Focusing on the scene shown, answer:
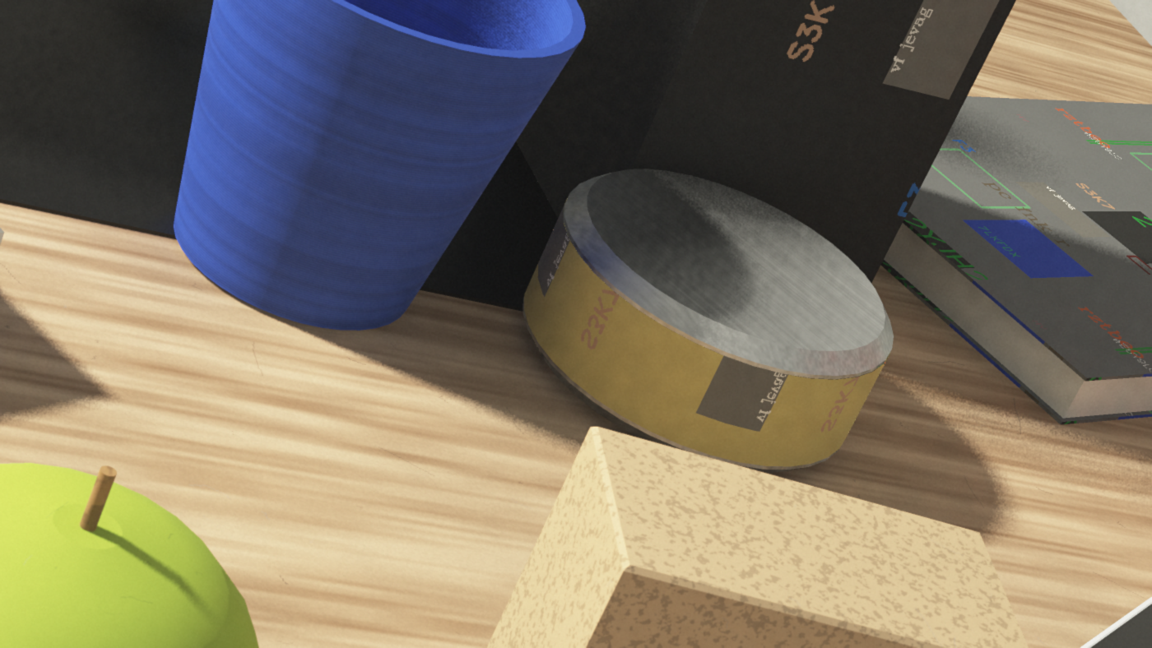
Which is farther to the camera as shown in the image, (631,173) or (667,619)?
(631,173)

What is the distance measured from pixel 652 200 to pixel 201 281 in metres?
0.113

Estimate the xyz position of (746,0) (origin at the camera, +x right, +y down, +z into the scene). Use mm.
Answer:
(41, -78, 655)

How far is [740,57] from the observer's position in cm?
66.4

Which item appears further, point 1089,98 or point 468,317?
point 1089,98

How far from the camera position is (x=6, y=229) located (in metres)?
0.594

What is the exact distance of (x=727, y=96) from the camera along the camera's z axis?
669 millimetres

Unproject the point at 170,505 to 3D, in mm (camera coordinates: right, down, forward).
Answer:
(-79, 35, 529)

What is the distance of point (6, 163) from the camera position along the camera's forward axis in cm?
61.8

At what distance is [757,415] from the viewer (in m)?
0.615

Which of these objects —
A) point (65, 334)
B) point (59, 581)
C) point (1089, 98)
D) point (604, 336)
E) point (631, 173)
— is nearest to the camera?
point (59, 581)

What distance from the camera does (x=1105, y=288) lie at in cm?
77.5

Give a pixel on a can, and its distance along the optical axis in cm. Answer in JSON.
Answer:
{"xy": [706, 320], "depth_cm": 60.8}

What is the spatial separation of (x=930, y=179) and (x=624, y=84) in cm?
14.4

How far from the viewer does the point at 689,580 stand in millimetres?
394

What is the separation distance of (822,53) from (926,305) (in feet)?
0.363

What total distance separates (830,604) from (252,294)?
0.769 feet

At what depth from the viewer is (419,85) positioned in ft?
1.867
